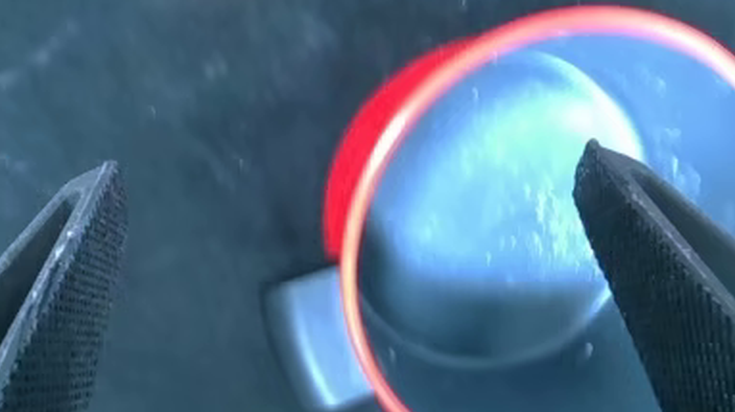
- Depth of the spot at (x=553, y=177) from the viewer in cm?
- approx. 25.7 cm
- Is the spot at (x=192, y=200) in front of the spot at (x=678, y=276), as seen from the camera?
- no
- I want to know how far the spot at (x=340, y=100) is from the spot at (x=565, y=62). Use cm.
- approx. 8.5 cm
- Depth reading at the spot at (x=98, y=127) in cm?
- approx. 21.2 cm
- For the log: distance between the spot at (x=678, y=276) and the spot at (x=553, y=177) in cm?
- approx. 16.4 cm
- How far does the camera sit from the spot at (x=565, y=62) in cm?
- approx. 23.8 cm
